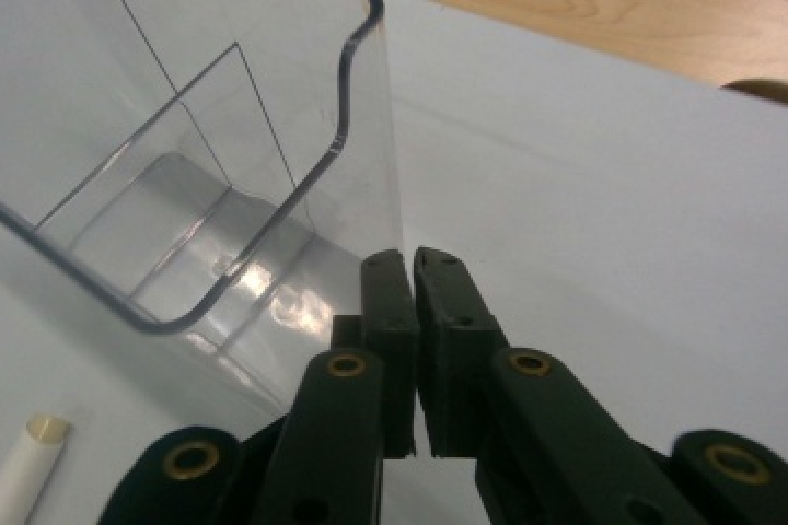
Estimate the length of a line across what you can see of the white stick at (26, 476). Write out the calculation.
Physical size ≈ 1.3 cm
Endpoints: (3, 464), (42, 484)
Size in the image = √((42 − 3)² + (484 − 464)²) = 44 px
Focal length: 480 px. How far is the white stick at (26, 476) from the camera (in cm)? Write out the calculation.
Depth = focal length × physical size / size in the image = 480 × 1.3 / 44 = 14.2 cm
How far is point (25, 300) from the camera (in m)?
0.179
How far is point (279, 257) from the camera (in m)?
0.172
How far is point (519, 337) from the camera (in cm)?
14.6
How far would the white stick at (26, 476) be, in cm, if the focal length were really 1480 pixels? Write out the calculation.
Depth = focal length × physical size / size in the image = 1480 × 1.3 / 44 = 43.7 cm
